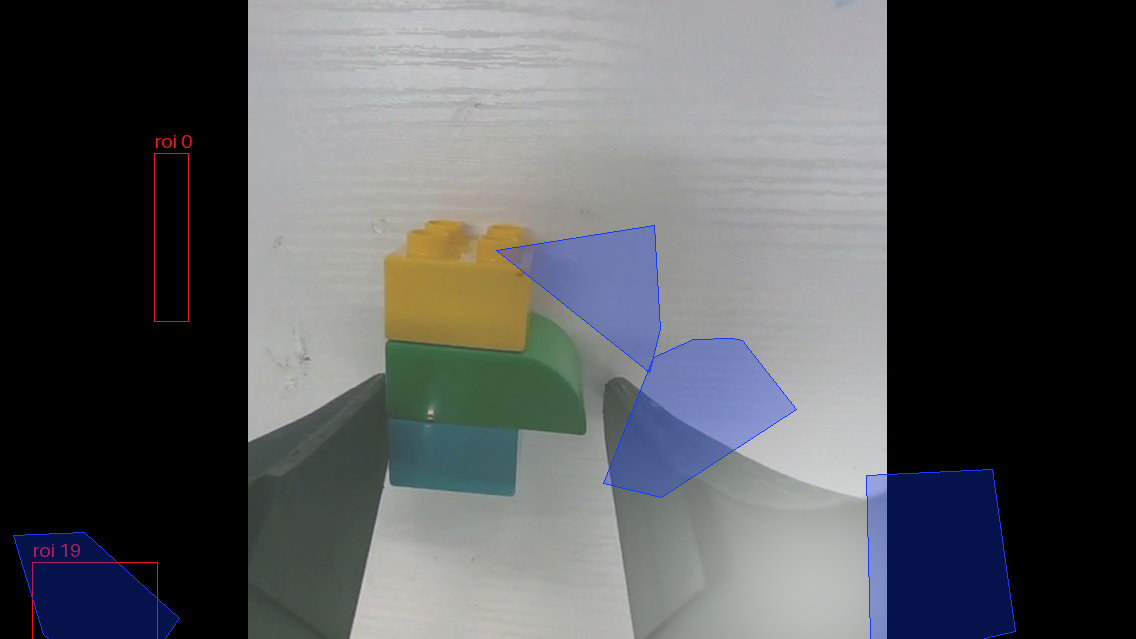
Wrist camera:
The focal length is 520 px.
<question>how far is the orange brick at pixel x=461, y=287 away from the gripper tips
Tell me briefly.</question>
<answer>The gap is 1.9 in.</answer>
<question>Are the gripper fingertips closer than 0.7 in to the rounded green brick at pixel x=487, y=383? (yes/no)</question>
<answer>No</answer>
